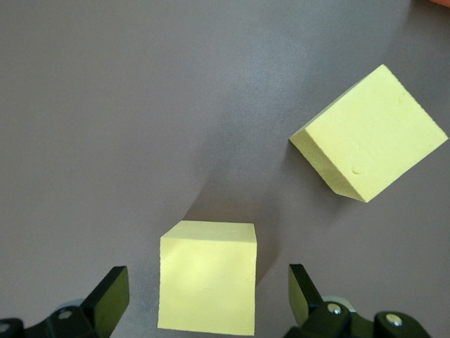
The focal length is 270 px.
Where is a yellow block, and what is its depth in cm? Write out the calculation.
Position in the image: (374, 133)
Opposite edges: (337, 99), (400, 176)
Size in pixels = sqrt((400 - 337)**2 + (176 - 99)**2) = 99 px
True size ~ 6.1 cm
Depth = focal length * true size / size in pixels = 270 * 6.1 / 99 = 16.6 cm
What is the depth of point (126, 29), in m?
0.23
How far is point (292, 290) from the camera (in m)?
0.14
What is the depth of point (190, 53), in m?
0.23
